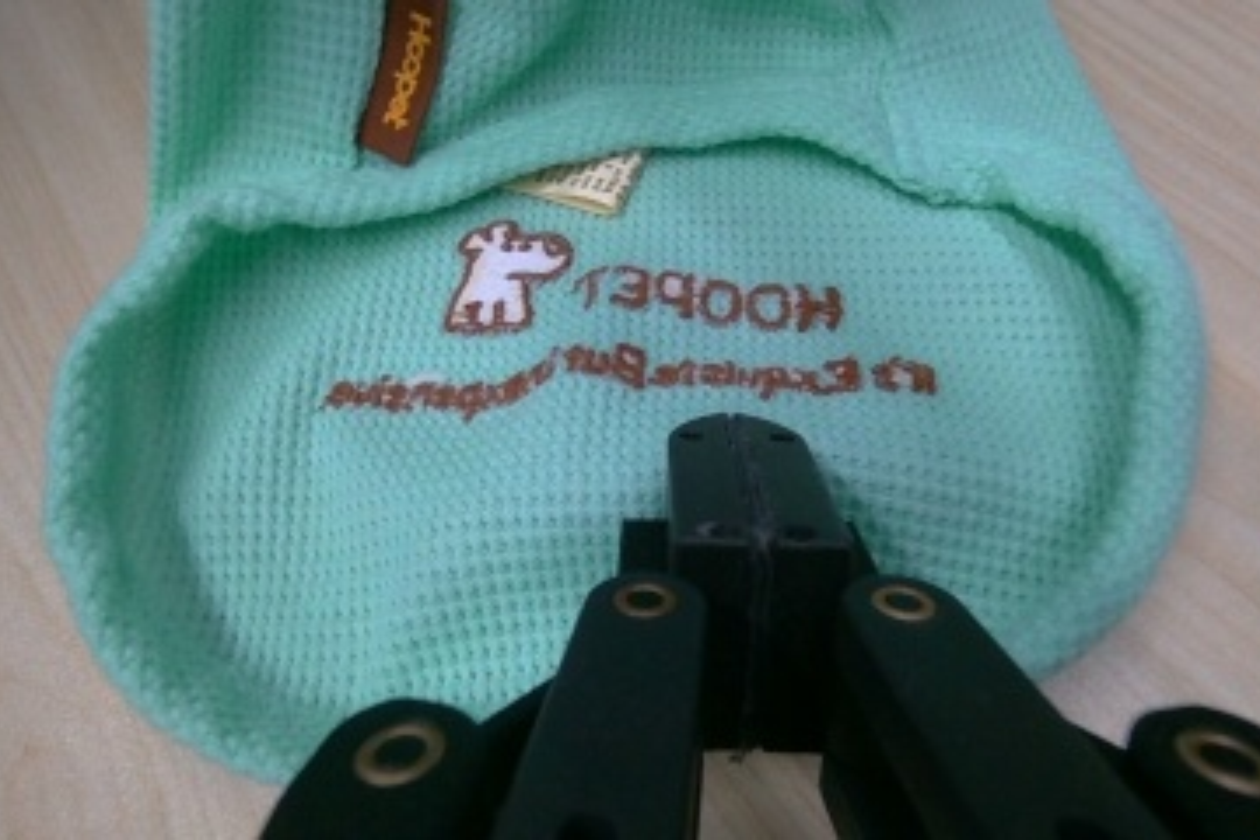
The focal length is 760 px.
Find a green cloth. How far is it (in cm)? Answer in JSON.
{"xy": [330, 516], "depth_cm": 9.5}
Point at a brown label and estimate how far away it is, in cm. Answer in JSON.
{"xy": [400, 131], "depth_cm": 12.2}
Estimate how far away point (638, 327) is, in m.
0.103
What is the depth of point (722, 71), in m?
0.137
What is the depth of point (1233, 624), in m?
0.103
